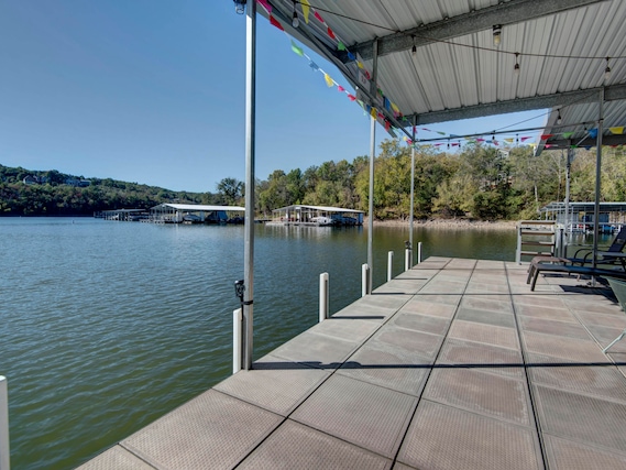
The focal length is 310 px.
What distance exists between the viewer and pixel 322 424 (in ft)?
6.18

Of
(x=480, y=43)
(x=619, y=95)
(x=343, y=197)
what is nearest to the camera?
(x=480, y=43)

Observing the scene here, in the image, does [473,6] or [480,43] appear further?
[480,43]

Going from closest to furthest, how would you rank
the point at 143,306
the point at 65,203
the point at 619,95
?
the point at 619,95
the point at 143,306
the point at 65,203

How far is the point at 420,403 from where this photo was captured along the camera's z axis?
6.90 feet

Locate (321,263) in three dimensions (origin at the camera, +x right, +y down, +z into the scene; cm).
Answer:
(35, 112, 1225)

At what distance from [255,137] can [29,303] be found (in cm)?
775

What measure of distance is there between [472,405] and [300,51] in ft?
11.9

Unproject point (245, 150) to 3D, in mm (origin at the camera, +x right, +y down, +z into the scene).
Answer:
(-558, -706, 2585)

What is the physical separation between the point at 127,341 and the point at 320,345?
361 cm

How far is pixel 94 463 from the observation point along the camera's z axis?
1.59 m

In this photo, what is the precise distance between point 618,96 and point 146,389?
27.0 feet

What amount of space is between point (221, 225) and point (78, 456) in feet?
165

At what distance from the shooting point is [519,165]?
38493mm

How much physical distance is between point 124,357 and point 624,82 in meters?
8.76

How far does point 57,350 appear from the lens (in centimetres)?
464

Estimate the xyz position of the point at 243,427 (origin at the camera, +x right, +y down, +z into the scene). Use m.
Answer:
(-0.41, 1.15, 1.85)

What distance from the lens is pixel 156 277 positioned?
966 centimetres

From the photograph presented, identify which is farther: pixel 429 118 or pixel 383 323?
pixel 429 118

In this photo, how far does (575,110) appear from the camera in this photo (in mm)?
6419

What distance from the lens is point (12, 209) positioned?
6237cm

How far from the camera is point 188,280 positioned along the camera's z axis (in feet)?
30.5
